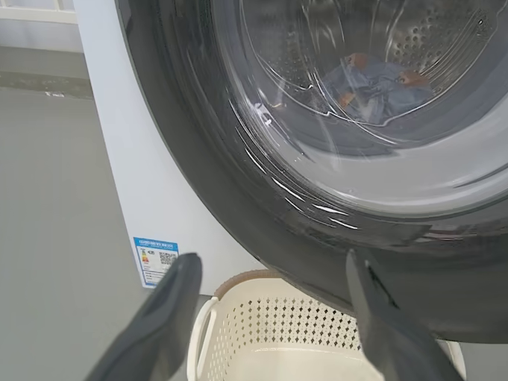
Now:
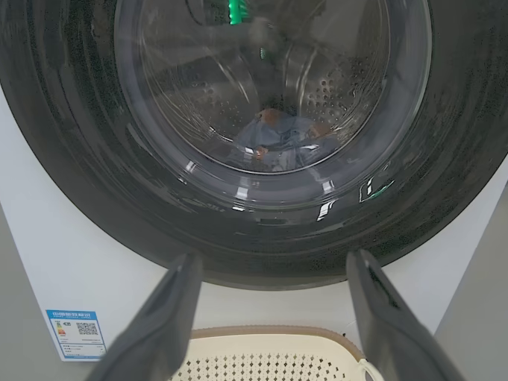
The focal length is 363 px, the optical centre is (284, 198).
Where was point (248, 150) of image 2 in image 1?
[333, 97]
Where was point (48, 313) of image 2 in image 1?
[135, 241]
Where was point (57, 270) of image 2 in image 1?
[147, 201]
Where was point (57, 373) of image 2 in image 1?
[137, 297]
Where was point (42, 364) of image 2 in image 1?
[124, 288]
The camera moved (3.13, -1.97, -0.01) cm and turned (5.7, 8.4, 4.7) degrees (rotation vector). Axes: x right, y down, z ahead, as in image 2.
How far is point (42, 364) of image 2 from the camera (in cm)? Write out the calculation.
Match in image 1: (124, 288)
Lens distortion: too large to triangulate
Depth by eye ≈ 51.7 cm
